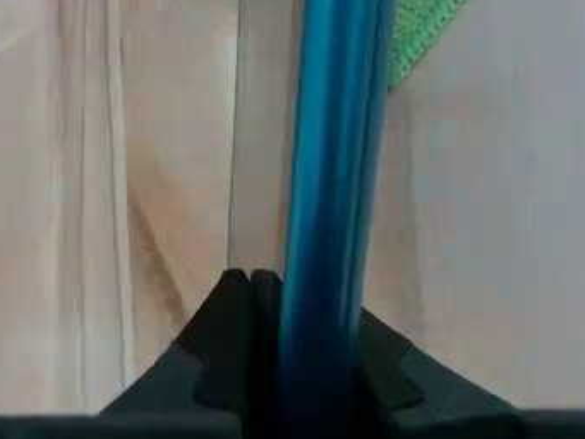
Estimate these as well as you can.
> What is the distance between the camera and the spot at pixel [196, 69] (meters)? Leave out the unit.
0.190
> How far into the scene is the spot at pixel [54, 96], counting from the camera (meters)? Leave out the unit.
0.223
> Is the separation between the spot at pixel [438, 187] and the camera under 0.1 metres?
No.
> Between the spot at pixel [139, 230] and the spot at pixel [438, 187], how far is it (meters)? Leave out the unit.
0.101
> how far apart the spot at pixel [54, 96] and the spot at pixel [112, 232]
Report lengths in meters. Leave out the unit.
0.070
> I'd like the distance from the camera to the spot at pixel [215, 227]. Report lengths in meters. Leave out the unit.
0.179
